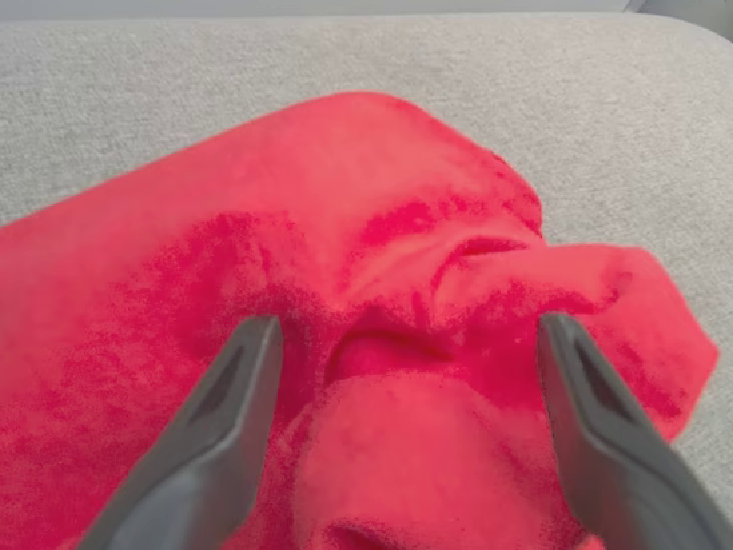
Q: Can you tell how far the spot at (158,502) is from the camera?
a: 11.3 cm b: 7.1 cm c: 28.6 cm d: 18.0 cm
A: b
Q: how far away is the spot at (612,210) from the camera in this shot
a: 67.0 cm b: 131.6 cm c: 34.1 cm
A: c
Q: Find the depth of the spot at (496,134).
a: 77.2 cm b: 35.1 cm
A: b
